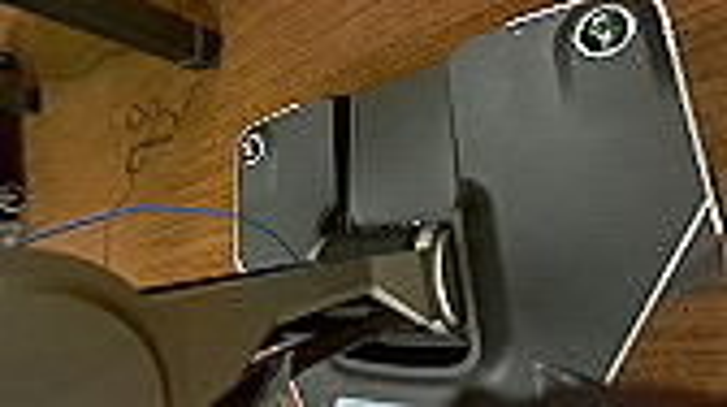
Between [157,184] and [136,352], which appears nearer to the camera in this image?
[136,352]

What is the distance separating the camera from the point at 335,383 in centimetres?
53.8

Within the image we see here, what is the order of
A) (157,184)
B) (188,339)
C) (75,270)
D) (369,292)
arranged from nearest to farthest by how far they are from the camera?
(75,270)
(188,339)
(369,292)
(157,184)

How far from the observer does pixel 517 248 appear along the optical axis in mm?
427

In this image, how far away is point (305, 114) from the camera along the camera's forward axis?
25.38 inches

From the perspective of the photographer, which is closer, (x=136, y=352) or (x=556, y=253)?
(x=136, y=352)

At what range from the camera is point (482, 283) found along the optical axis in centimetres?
43.6

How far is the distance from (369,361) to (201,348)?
0.337 m

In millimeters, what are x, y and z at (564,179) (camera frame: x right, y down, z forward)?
(216, -25, 418)

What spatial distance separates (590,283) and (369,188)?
1.031ft

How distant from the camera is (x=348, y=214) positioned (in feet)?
1.945

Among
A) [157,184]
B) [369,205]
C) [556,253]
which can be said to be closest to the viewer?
[556,253]

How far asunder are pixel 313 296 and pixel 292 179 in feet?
1.266

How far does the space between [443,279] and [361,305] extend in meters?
0.089

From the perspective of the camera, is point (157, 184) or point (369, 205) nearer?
point (369, 205)

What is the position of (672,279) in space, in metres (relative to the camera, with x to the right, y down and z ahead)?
(0.290, 0.072, 0.364)

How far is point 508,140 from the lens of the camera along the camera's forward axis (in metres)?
0.453

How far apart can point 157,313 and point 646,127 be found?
44.5cm

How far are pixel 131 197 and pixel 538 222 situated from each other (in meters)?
1.047

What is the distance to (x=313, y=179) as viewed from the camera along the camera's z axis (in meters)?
0.615

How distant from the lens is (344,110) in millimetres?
631

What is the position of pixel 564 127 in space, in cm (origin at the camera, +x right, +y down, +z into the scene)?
(22.0, -8.2, 42.6)

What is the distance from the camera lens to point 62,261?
0.137 m
